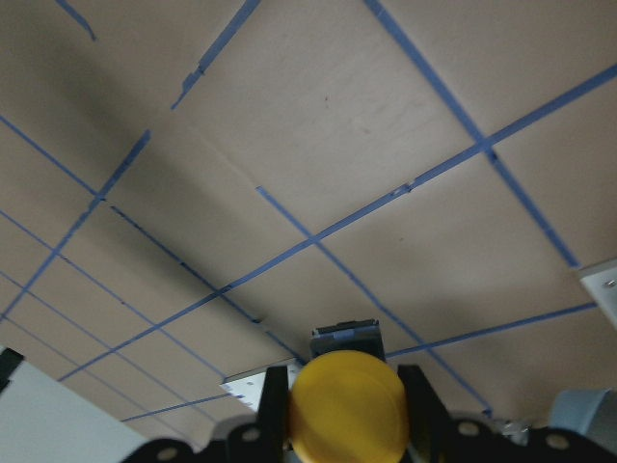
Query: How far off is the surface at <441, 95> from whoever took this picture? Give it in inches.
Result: approximately 16.2 inches
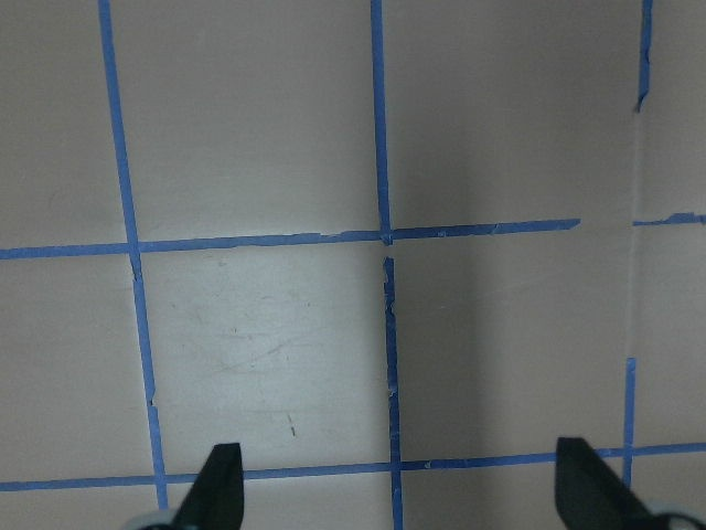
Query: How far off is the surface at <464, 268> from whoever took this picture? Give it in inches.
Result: approximately 19.5 inches
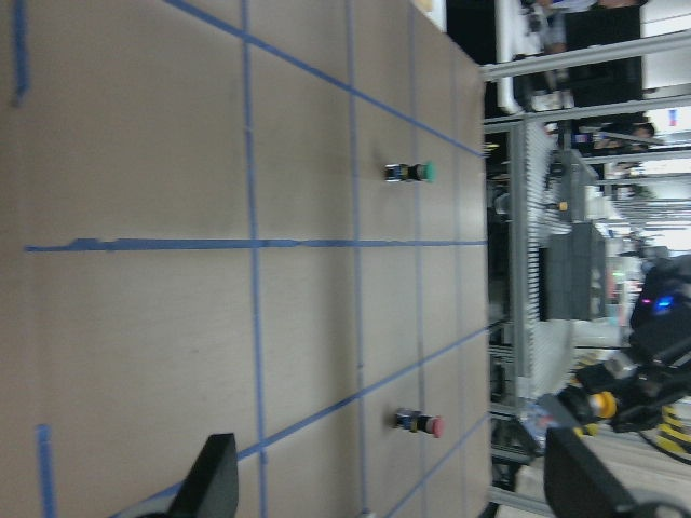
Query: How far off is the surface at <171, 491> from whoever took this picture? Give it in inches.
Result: approximately 19.3 inches
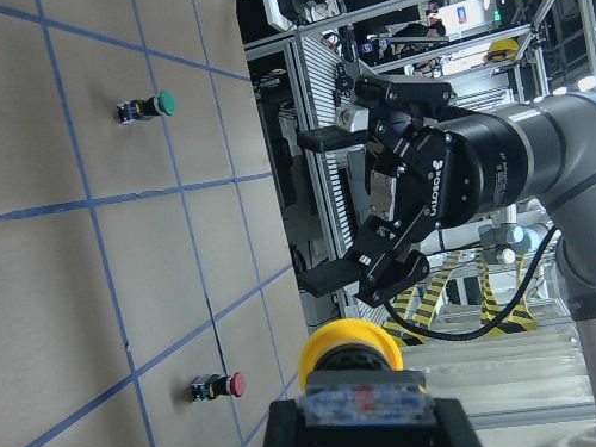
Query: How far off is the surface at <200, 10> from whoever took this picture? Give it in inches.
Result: approximately 47.2 inches
